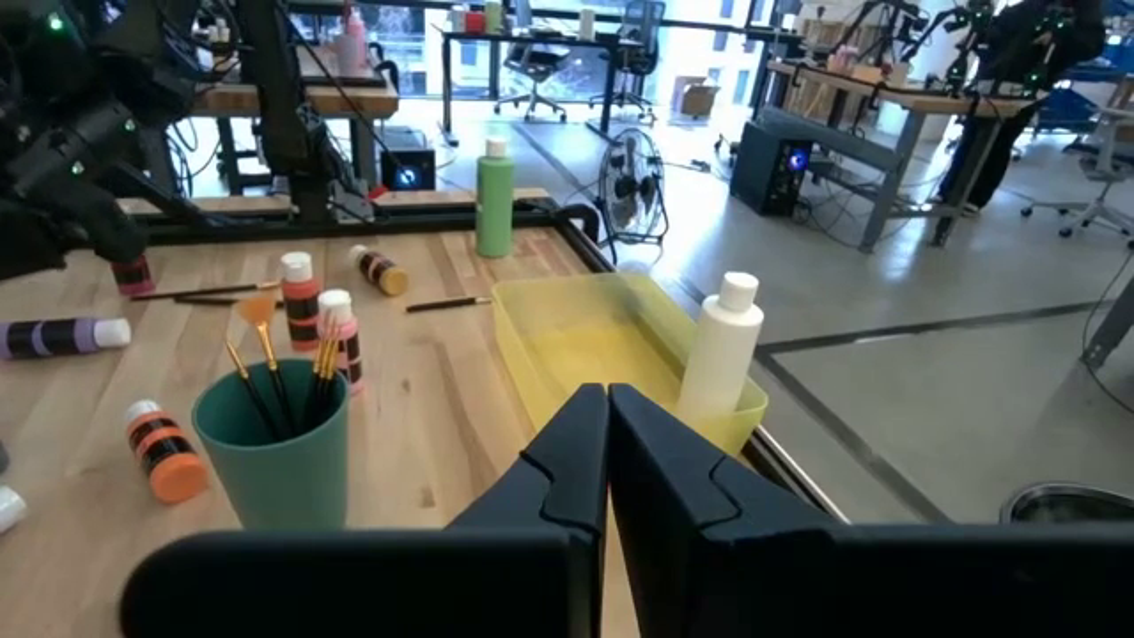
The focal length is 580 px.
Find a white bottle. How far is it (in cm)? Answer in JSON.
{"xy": [730, 321], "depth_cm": 44.9}
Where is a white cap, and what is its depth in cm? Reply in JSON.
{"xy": [112, 328], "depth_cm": 55.0}
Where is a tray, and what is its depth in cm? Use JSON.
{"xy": [592, 328], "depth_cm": 67.6}
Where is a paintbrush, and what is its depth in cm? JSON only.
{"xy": [241, 371], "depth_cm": 36.3}
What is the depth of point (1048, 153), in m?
5.082
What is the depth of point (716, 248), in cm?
304.2
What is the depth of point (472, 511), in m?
0.063
